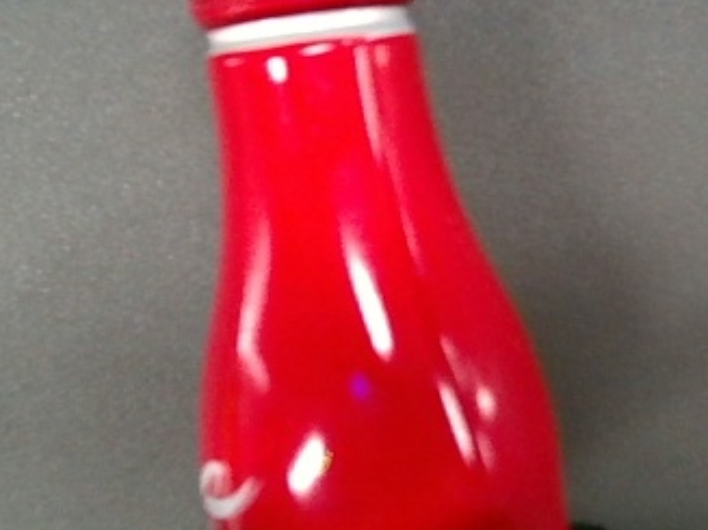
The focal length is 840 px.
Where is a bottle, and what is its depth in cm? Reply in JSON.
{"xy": [379, 455], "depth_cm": 10.5}
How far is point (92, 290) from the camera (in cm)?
14.3
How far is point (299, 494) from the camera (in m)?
0.105
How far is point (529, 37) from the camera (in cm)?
13.2
